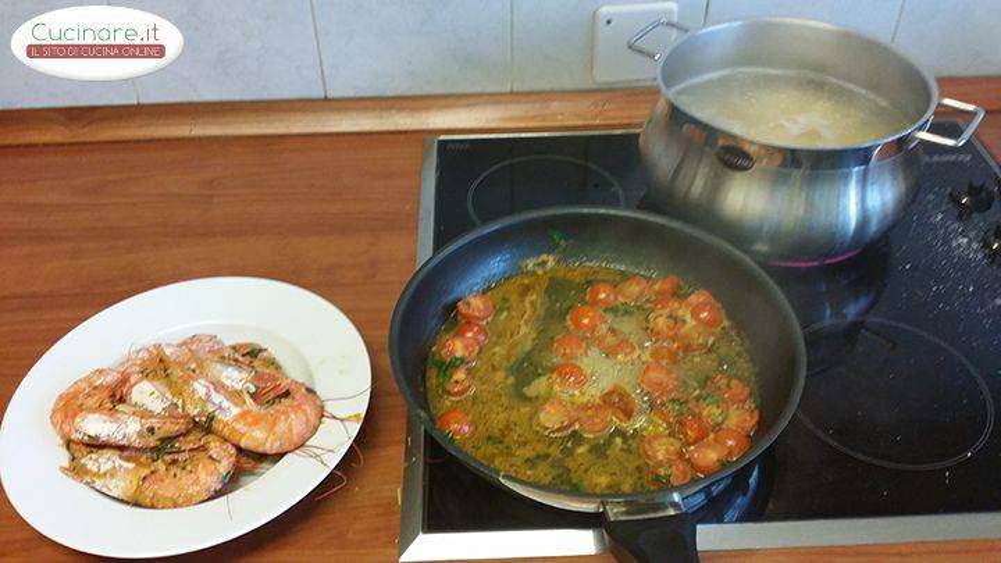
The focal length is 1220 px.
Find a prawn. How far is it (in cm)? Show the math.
Location: (156, 470)
Opposite edges: (63, 471), (234, 467)
Size in pixels = sqrt((234 - 63)**2 + (471 - 467)**2) = 171 px
True size ~ 12.2 cm
Distance from the camera = focal length * true size / size in pixels = 1220 * 12.2 / 171 = 87.0 cm
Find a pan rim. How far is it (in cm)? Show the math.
Location: (605, 498)
Opposite edges: (392, 335), (801, 381)
Size in pixels = sqrt((801 - 392)**2 + (381 - 335)**2) = 412 px
True size ~ 28.1 cm
Distance from the camera = focal length * true size / size in pixels = 1220 * 28.1 / 412 = 83.2 cm
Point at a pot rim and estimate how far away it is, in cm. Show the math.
Location: (826, 28)
Opposite edges: (659, 64), (937, 100)
Size in pixels = sqrt((937 - 659)**2 + (100 - 64)**2) = 280 px
True size ~ 22.6 cm
Distance from the camera = focal length * true size / size in pixels = 1220 * 22.6 / 280 = 98.5 cm
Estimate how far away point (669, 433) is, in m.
0.91
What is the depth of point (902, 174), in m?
0.98
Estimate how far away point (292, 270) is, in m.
1.06
